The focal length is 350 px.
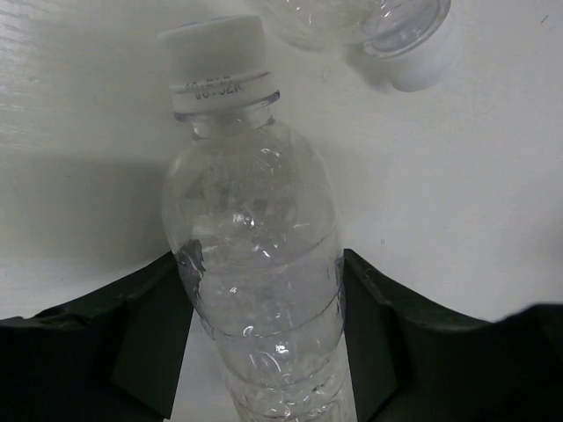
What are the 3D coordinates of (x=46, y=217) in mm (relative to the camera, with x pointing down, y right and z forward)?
(1, -83, 121)

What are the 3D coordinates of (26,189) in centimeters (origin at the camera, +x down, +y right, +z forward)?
(-0.8, -8.6, 11.5)

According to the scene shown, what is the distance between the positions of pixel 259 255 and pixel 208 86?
0.061m

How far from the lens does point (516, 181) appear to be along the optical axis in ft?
0.833

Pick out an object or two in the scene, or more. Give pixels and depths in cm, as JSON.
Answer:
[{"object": "white cap", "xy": [218, 60], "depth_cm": 10.7}]

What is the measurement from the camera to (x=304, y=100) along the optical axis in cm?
15.0

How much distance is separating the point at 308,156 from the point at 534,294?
336mm

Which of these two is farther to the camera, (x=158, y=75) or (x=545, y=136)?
(x=545, y=136)

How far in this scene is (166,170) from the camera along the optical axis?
0.134m

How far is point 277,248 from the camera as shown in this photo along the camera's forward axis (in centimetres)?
13.1

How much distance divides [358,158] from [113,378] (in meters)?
0.142

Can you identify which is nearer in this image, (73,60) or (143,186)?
(73,60)

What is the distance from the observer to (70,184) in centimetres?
12.1

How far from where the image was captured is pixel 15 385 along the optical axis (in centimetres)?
5.2

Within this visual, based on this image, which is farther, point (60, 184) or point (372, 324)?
point (60, 184)

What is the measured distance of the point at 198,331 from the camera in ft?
0.562

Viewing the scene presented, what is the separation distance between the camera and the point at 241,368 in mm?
144

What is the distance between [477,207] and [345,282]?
6.44 inches
